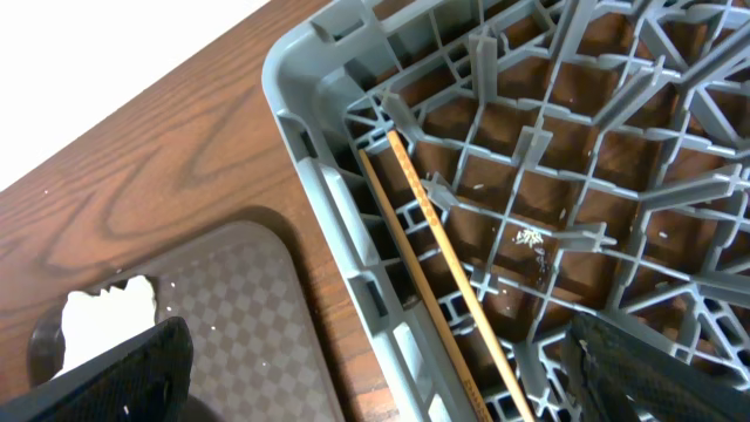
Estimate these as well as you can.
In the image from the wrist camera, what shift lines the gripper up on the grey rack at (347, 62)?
Left 1.7 centimetres and up 5.6 centimetres.
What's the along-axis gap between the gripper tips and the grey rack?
18.6 centimetres.
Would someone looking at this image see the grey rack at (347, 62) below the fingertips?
No.
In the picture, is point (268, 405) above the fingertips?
No.
